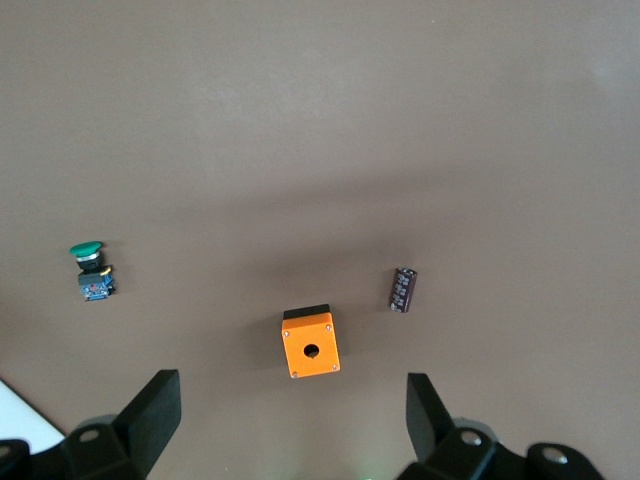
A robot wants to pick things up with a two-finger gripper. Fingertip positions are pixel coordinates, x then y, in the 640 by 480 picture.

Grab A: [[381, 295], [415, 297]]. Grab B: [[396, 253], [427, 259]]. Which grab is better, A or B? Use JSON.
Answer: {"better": "A", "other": "misses"}

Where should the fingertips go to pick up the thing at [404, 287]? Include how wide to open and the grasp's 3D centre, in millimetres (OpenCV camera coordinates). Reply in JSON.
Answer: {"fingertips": [[384, 286], [416, 291]], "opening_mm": 50, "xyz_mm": [119, 72, 588]}

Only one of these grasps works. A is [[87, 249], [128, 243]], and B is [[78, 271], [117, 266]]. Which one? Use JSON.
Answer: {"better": "B", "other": "finger_hits_object"}

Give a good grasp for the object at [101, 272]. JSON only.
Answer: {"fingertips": [[77, 276], [116, 262]]}

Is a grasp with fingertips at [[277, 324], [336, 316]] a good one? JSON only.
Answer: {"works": true}

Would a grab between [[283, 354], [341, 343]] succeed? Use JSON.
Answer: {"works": true}

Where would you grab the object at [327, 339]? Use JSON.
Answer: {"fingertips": [[280, 344], [340, 334]]}

